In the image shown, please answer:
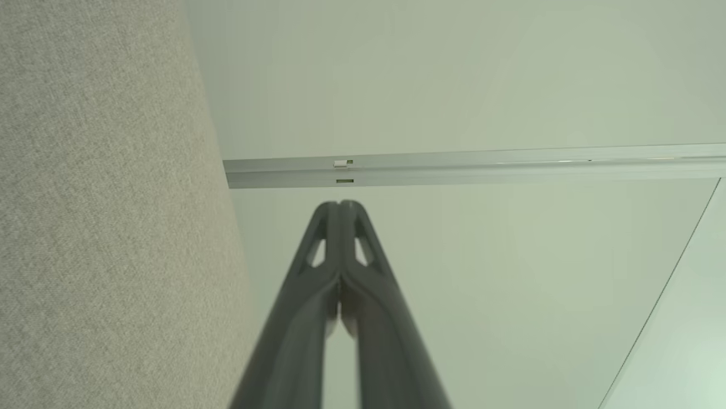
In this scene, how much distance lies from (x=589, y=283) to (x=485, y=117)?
502 millimetres

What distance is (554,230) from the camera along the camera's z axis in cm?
86.1

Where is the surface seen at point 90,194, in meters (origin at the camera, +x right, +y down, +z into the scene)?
(-0.147, -0.006, 0.206)

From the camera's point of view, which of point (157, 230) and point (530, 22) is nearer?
point (157, 230)

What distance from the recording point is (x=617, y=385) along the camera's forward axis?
1158 mm

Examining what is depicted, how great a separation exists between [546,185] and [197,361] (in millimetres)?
697

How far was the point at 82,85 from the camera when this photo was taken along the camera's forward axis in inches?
7.89

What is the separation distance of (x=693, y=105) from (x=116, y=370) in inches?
35.59

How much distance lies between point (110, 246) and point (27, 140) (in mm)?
78

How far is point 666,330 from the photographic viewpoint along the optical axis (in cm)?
104.6

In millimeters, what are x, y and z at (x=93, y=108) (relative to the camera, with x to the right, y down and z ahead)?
(-148, -53, 209)

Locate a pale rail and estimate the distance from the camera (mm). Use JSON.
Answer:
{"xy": [502, 164], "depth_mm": 772}

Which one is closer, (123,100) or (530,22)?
(123,100)

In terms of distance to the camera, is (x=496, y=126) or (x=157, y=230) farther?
(x=496, y=126)

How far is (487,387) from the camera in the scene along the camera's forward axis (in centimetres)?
114.1

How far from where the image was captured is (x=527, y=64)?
0.662m

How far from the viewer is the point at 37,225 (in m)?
0.172

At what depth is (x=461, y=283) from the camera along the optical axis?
0.946m
